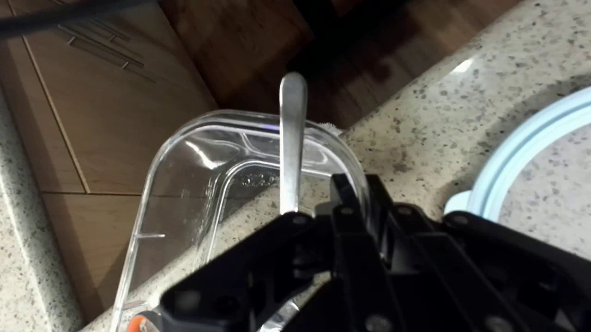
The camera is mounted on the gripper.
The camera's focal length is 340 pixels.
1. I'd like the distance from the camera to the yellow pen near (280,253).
I can't spot any yellow pen.
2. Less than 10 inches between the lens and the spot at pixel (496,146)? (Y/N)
Y
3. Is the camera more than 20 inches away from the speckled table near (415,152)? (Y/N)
N
